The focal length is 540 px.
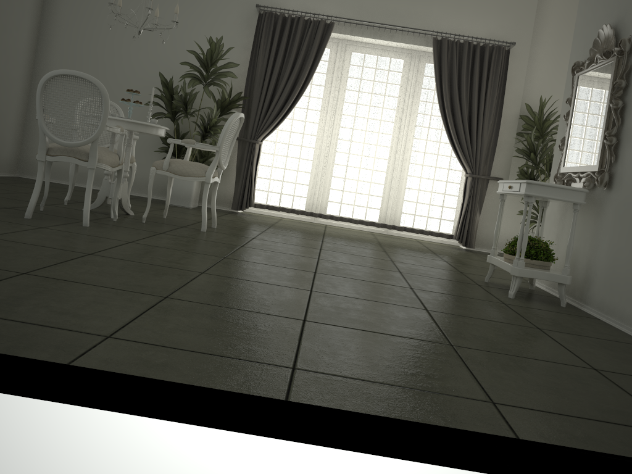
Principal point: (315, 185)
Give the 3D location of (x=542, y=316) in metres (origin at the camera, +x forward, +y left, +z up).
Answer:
(3.19, -1.33, -0.77)

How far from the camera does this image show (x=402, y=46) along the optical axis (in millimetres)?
6997

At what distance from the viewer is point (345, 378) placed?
1.66m

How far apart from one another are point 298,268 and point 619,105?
2339 millimetres

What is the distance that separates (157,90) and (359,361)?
6.07 m

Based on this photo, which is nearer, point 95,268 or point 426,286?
point 95,268

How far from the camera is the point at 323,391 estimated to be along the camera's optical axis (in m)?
1.53

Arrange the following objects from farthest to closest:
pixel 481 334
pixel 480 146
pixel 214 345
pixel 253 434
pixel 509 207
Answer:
pixel 509 207 → pixel 480 146 → pixel 481 334 → pixel 214 345 → pixel 253 434

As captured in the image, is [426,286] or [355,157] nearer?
[426,286]

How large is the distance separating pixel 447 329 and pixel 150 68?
5.87m

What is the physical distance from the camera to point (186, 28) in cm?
716

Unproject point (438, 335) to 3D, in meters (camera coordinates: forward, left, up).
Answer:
(2.37, -0.53, -0.65)

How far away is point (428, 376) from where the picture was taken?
5.90 ft

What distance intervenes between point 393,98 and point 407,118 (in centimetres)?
32

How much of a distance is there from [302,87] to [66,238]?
421 centimetres

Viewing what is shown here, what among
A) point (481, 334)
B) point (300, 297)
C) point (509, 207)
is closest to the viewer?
point (481, 334)

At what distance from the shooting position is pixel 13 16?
6.67 metres

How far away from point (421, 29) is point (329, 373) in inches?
231

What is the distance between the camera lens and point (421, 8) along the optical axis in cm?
704

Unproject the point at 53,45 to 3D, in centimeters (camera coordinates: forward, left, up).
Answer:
(723, 348, 185)

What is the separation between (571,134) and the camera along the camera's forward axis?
4.18 metres

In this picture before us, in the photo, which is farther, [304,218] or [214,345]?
[304,218]

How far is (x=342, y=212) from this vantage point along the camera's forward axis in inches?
278
